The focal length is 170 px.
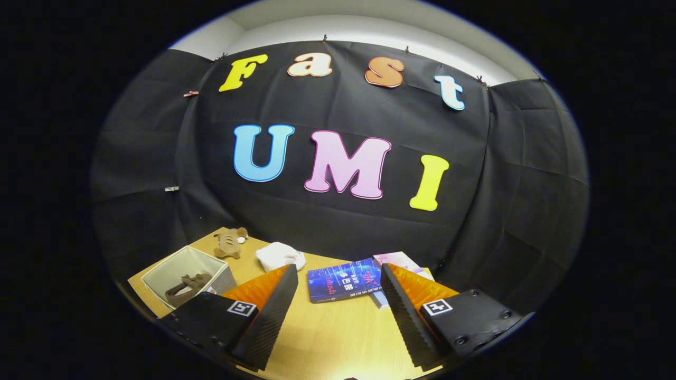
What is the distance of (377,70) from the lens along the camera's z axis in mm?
643

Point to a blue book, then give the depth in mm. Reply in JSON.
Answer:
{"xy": [344, 281], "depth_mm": 536}

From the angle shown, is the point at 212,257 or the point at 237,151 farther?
the point at 237,151

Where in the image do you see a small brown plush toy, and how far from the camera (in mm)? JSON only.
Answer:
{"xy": [230, 243], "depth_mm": 643}

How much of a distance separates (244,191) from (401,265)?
2.843ft

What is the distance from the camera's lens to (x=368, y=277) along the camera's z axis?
1.777 ft

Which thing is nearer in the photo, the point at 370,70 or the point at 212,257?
the point at 212,257

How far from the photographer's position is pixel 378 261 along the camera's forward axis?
63.7cm

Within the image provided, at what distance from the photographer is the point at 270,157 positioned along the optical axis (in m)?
0.776

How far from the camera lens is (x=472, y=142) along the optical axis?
710 millimetres

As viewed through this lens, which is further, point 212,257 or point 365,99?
point 365,99

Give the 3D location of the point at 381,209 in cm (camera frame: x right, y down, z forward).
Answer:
(18.0, 6.8, 81.5)

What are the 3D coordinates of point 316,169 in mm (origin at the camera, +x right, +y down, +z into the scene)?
(-125, -146, 779)

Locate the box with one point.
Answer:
(179, 266)

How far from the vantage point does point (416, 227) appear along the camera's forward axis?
0.836 m

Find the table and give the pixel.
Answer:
(327, 338)

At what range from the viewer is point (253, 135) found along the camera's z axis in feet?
2.465

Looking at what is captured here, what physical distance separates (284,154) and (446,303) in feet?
2.748

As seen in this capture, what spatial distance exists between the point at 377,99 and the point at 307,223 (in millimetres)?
775

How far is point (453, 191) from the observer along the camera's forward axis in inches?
30.92

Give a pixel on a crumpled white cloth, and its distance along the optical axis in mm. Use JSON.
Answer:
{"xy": [280, 256], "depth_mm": 575}

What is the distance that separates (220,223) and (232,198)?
0.250m
